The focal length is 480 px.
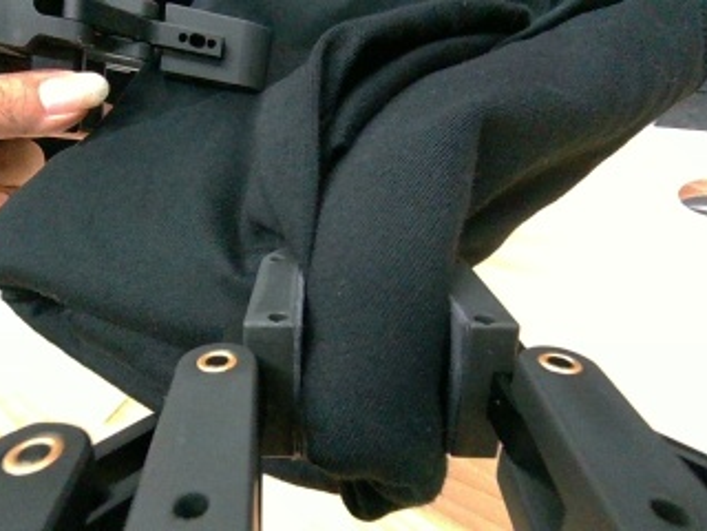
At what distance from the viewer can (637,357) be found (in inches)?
10.62

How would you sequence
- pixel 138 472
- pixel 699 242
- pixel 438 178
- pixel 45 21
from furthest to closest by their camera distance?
1. pixel 699 242
2. pixel 45 21
3. pixel 438 178
4. pixel 138 472

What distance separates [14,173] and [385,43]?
0.497 ft

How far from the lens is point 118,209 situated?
0.136m

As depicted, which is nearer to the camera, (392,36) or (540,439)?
(540,439)

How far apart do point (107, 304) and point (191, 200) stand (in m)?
0.037

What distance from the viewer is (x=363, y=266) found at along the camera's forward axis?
0.083 m

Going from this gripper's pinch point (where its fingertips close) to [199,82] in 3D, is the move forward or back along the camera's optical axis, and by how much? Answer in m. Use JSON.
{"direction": "forward", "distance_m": 0.058}

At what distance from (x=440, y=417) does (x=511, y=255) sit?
10.87 inches

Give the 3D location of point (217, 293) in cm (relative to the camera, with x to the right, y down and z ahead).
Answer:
(-3.3, 0.7, 11.2)

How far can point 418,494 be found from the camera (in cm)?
8.6

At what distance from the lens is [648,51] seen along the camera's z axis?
4.43 inches

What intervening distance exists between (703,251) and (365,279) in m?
0.318

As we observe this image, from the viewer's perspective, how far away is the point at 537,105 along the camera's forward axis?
9.4cm

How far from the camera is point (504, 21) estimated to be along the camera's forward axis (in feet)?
0.369

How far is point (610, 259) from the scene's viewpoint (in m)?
0.325

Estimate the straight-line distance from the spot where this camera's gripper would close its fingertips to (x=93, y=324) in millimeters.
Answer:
76

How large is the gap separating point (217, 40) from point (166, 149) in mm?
43

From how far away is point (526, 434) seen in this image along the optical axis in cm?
7.0

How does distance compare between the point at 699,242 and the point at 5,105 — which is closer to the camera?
the point at 5,105

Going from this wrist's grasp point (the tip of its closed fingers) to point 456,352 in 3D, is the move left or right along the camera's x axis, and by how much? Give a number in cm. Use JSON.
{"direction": "right", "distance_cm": 1.8}

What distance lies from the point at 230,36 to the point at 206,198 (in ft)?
0.227

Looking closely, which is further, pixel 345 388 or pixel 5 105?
pixel 5 105

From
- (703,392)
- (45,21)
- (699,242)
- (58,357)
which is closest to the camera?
(45,21)

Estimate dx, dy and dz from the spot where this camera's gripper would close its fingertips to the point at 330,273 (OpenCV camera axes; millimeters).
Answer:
(-3, -7, -28)

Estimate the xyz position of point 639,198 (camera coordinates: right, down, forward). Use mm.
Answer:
(204, -48, 363)

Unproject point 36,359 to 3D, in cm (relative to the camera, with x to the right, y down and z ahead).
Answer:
(-24.5, 7.3, 34.8)
